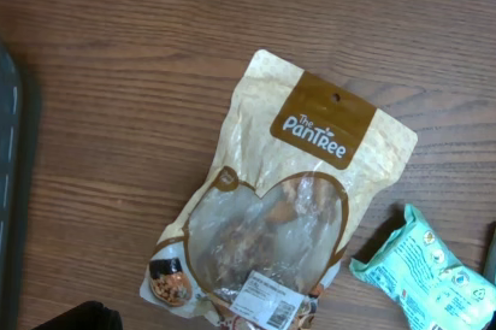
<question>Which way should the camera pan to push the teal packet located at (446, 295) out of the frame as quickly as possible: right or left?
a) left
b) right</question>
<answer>a) left</answer>
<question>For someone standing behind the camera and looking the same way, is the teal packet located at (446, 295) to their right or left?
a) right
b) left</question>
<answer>a) right</answer>
